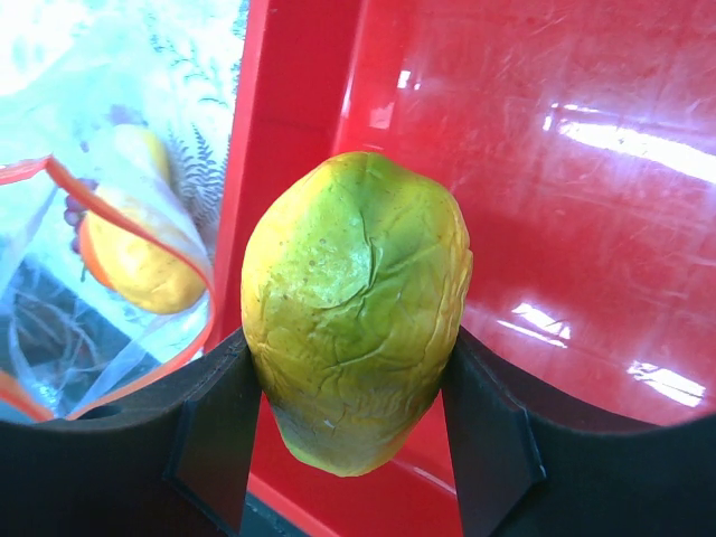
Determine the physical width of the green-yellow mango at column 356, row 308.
The true width of the green-yellow mango at column 356, row 308 is 5.6 cm.
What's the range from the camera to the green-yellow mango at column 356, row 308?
The camera sees the green-yellow mango at column 356, row 308 at a depth of 9.6 cm.
